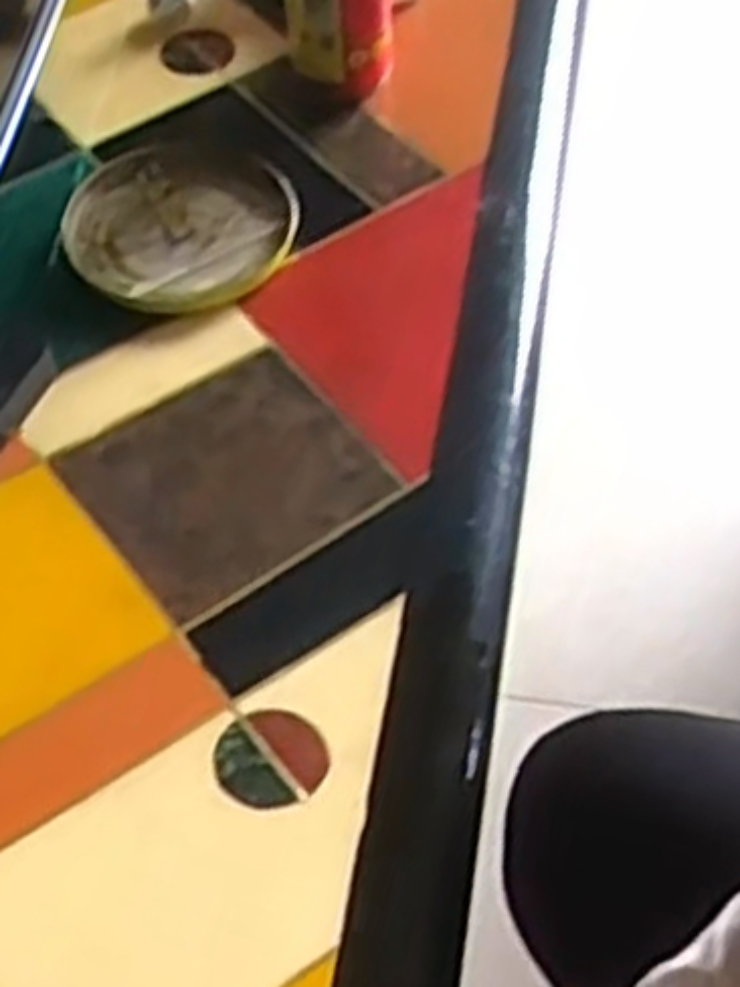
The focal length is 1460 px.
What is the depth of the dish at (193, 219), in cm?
87.1
